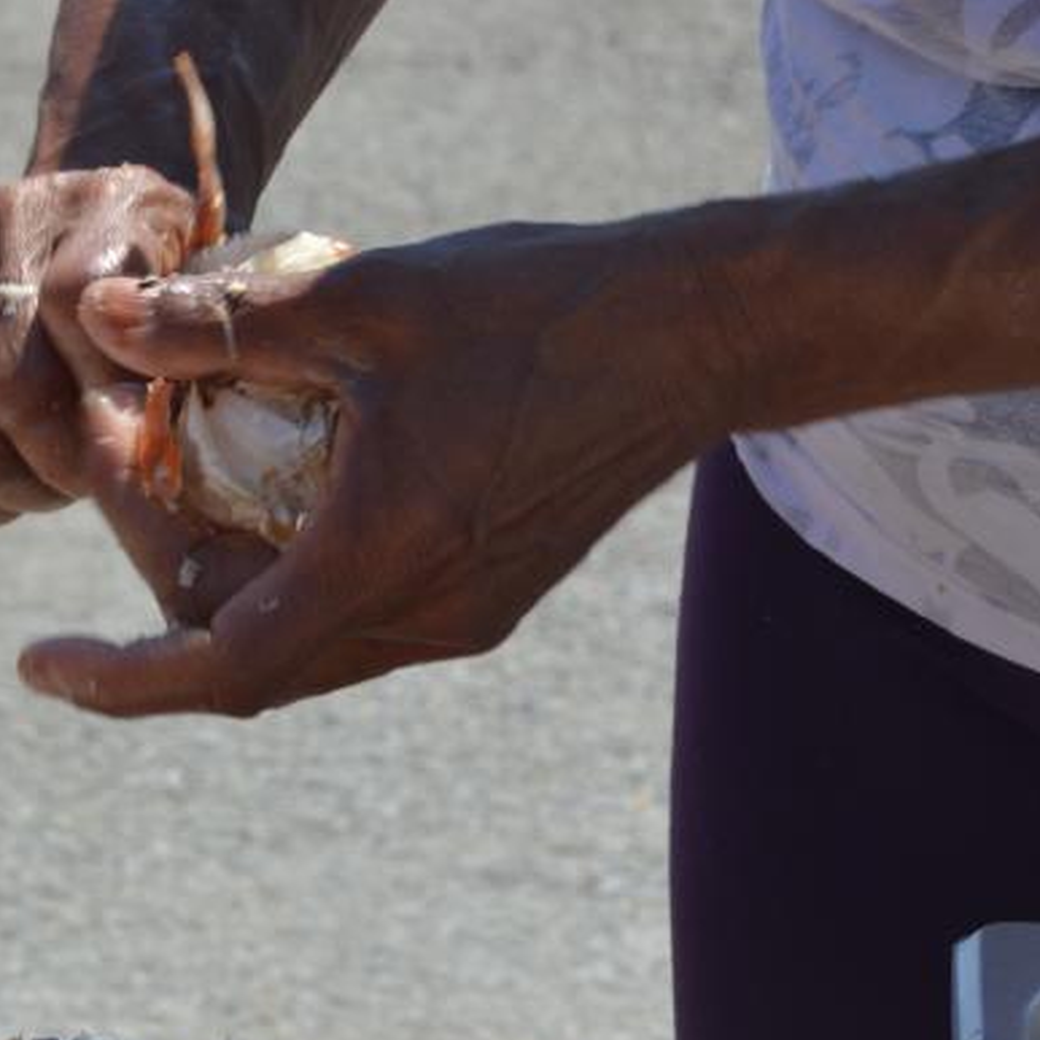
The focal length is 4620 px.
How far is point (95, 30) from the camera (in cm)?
135.5
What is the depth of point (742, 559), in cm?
132.9
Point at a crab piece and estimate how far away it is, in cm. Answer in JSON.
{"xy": [238, 418], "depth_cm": 116.9}
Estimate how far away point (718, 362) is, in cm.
108.9
